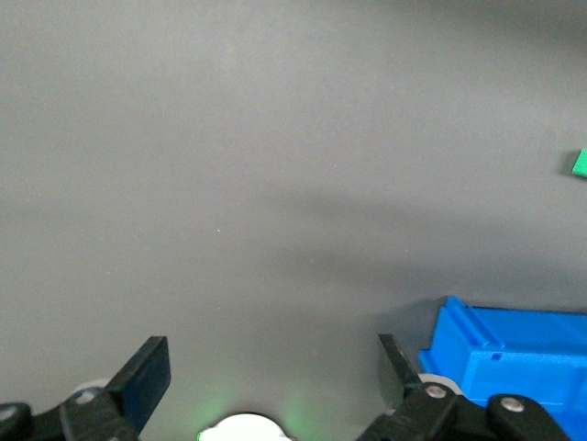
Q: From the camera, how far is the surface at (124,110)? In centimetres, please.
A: The depth of the surface at (124,110) is 51 cm.
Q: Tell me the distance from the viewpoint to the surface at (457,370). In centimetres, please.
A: Relative to the camera, the surface at (457,370) sits at a depth of 52 cm.
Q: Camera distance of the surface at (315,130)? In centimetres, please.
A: From where the picture was taken, the surface at (315,130) is about 52 cm away.
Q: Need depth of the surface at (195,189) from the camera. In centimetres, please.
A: From the viewpoint of this photo, the surface at (195,189) is 55 cm away.
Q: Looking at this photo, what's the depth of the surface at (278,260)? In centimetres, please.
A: The depth of the surface at (278,260) is 59 cm.
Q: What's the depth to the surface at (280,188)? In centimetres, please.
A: The distance between the lens and the surface at (280,188) is 55 cm.
